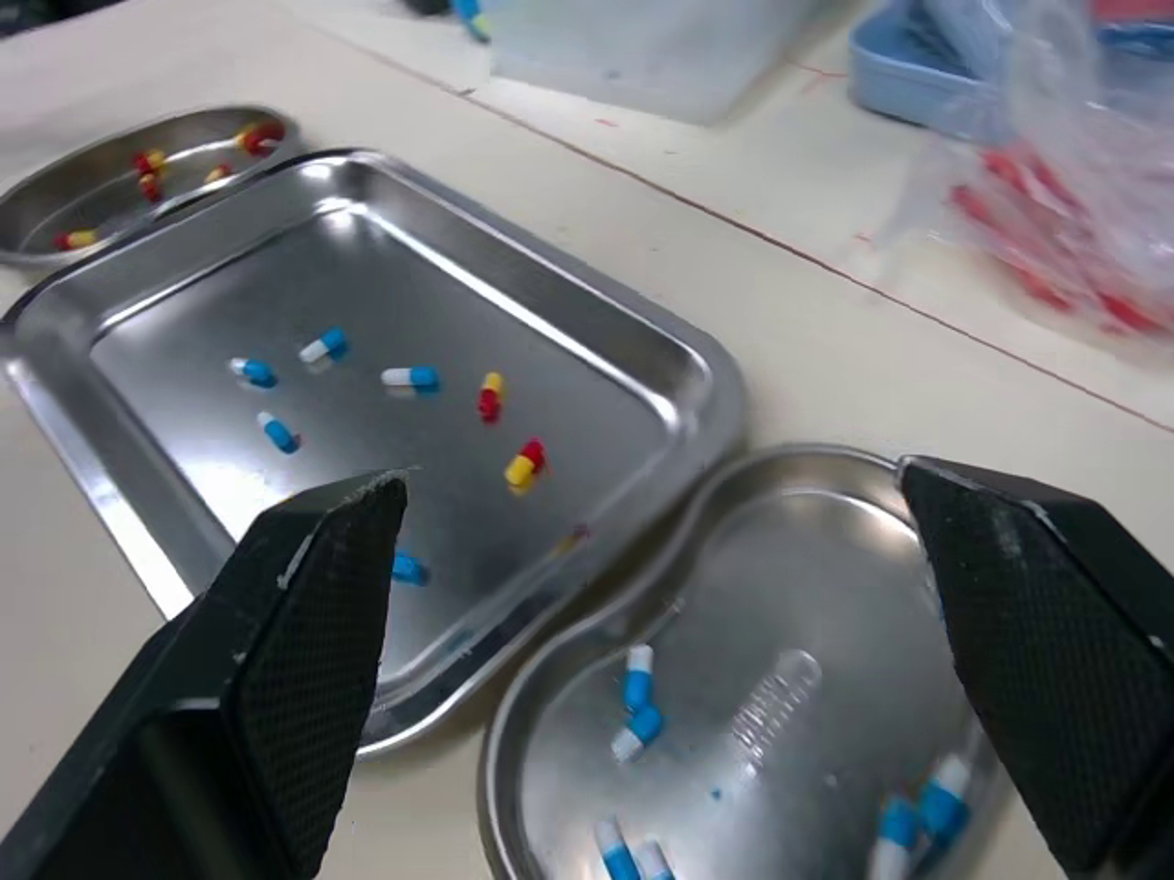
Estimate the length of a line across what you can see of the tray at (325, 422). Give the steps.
Physical size ≈ 21.2 cm
Edge pixels: (147, 587), (527, 237)
Size in pixels = √((527 − 147)² + (587 − 237)²) = 517 px
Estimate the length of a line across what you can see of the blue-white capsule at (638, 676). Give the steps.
Physical size ≈ 1.9 cm
Edge pixels: (638, 646), (638, 710)
Size in pixels = 710 − 646 = 64 px
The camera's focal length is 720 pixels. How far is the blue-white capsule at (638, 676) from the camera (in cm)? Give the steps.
Depth = focal length × physical size ÷ size in pixels = 720 × 1.9 ÷ 64 = 21.4 cm
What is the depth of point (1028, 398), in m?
0.281
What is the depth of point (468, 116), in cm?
46.3
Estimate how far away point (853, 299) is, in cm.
32.5
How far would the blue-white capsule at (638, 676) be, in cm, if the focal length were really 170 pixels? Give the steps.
Depth = focal length × physical size ÷ size in pixels = 170 × 1.9 ÷ 64 = 5.0 cm
